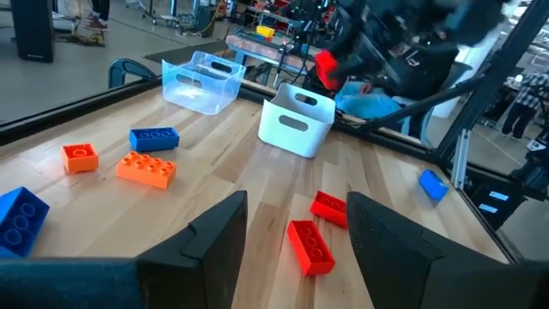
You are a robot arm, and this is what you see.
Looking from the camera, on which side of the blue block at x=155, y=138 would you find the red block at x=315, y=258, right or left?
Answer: right
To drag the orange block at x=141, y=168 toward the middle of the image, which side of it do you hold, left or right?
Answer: right
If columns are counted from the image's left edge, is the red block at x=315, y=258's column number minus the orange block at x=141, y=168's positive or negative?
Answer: positive
